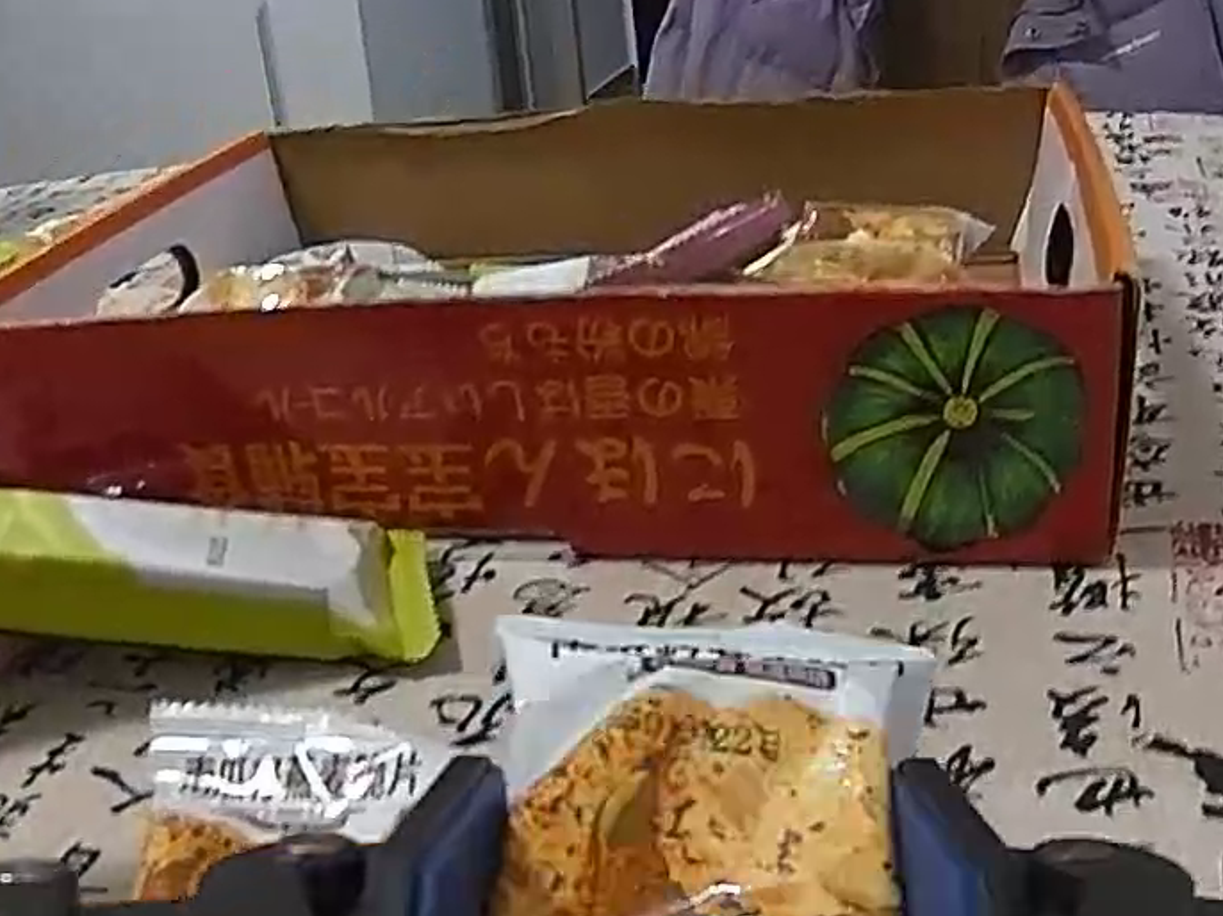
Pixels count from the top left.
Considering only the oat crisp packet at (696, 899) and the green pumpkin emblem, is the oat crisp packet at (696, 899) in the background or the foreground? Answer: the foreground
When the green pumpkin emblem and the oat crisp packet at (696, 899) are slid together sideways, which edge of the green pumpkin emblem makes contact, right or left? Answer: left
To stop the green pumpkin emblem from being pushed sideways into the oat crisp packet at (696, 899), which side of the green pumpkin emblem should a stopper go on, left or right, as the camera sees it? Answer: left
